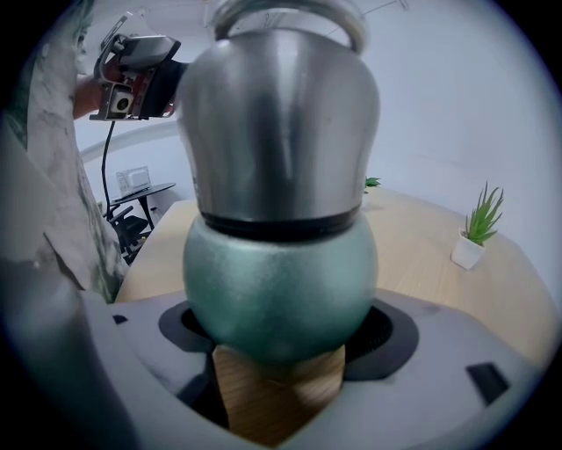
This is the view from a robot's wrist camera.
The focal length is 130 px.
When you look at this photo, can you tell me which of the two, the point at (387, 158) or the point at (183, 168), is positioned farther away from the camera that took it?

the point at (183, 168)

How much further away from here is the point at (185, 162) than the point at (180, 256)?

approx. 1.35 metres

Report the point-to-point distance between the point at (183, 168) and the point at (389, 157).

approx. 2.26 metres

